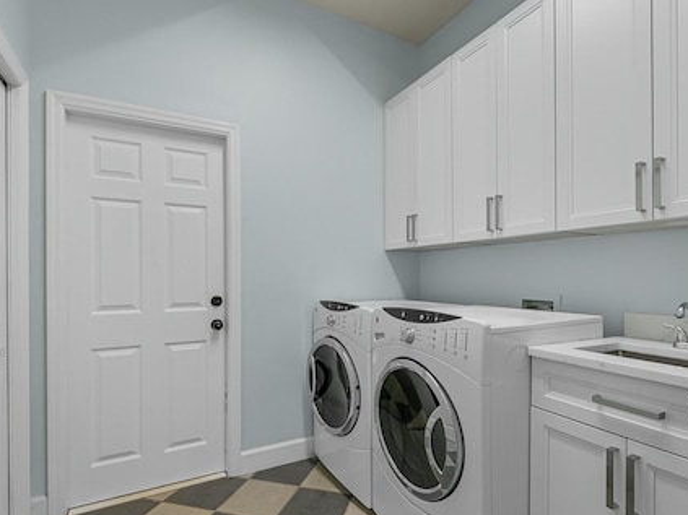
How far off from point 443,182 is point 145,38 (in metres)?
1.71

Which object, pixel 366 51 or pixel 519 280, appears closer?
pixel 519 280

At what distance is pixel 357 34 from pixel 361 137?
0.67m

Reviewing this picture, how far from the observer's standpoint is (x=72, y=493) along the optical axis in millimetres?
2009

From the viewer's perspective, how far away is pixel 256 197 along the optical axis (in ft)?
8.12

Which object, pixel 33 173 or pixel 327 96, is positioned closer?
pixel 33 173

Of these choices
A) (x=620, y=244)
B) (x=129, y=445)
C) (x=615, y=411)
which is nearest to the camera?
(x=615, y=411)

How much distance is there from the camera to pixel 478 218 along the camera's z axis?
6.89 ft

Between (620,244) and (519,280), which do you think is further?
(519,280)

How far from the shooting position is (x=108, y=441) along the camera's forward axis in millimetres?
2115

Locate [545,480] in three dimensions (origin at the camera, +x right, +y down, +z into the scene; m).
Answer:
(0.67, 0.74, 1.32)

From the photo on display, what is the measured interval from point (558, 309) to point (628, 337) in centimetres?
36

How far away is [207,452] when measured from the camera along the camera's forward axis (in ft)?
7.63

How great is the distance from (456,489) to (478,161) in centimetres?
149

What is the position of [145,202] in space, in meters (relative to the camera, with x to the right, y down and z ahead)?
(-1.03, -0.28, 2.25)

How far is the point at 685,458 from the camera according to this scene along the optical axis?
972mm

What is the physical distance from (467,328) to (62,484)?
199 centimetres

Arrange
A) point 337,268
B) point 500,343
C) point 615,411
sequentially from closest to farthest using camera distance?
point 615,411, point 500,343, point 337,268

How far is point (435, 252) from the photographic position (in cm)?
287

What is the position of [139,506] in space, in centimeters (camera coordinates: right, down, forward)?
(-100, 123, 204)

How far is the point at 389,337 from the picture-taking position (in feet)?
5.90

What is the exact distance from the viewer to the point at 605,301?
1.78 metres

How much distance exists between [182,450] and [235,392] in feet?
1.32
